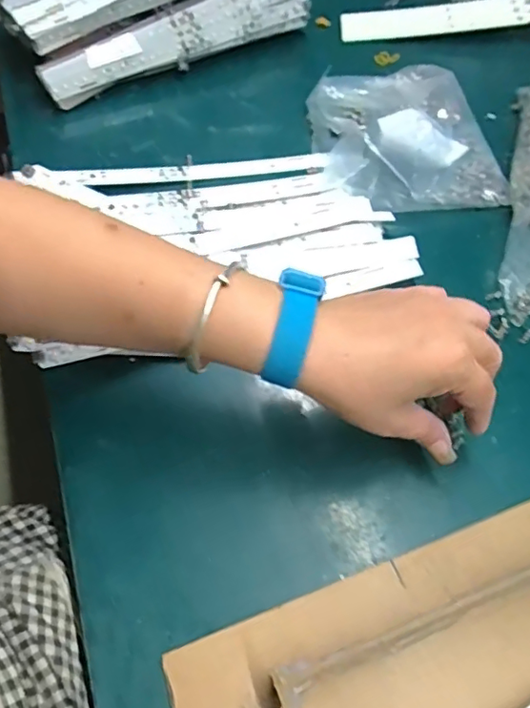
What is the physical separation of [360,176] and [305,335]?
0.26 metres

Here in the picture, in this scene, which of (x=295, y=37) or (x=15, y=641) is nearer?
(x=15, y=641)

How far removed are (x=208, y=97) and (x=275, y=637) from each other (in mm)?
556

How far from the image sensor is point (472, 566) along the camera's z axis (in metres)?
0.32

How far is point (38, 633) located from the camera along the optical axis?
1.050 feet

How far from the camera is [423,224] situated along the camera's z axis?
0.48m

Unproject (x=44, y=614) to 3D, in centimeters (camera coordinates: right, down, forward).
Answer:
(-13.3, 15.7, 33.2)

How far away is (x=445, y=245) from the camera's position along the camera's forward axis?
489 mm

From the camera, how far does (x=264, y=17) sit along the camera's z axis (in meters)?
0.59

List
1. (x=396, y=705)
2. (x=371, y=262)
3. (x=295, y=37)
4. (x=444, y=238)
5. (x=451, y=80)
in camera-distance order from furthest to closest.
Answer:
(x=295, y=37), (x=451, y=80), (x=444, y=238), (x=371, y=262), (x=396, y=705)

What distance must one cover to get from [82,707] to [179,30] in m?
0.58

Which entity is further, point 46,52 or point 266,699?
point 46,52

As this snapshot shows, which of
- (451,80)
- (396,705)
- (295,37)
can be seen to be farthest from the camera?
(295,37)

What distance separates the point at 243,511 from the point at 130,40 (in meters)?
0.47

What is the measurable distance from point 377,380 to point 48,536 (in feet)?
0.89

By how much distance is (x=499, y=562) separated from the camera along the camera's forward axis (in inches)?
12.66

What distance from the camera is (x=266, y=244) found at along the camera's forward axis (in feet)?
1.42

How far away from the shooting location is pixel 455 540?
329mm

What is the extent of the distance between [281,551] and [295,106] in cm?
53.6

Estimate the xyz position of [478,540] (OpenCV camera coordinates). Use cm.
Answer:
(12.7, 11.1, 32.8)

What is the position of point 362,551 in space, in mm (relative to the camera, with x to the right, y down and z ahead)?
(58, 117, 327)

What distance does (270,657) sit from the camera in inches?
11.57

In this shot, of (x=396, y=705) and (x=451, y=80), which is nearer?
(x=396, y=705)
